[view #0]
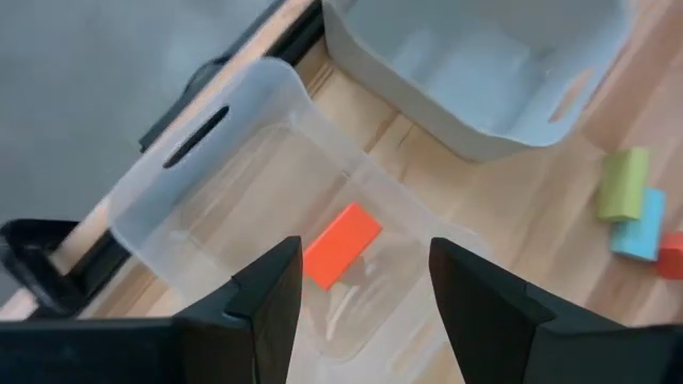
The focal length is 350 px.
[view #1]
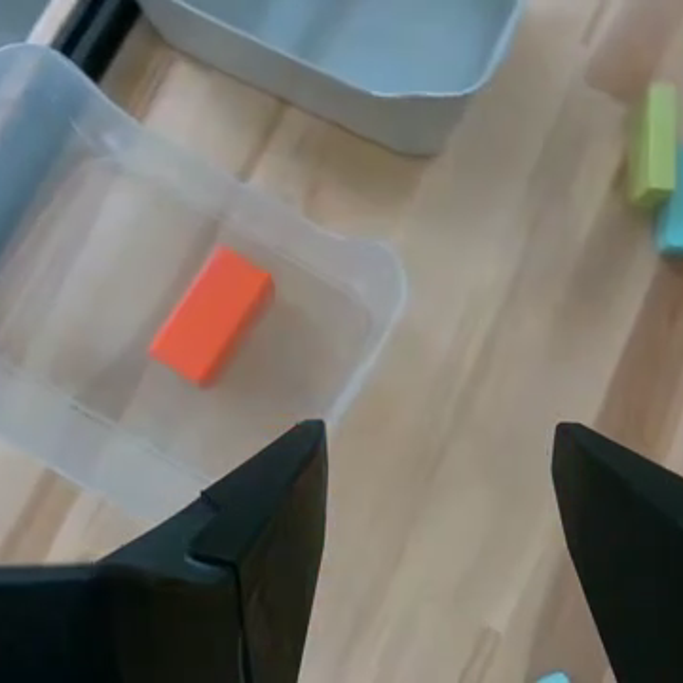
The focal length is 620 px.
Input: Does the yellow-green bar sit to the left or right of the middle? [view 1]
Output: Right
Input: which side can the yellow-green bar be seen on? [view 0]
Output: Right
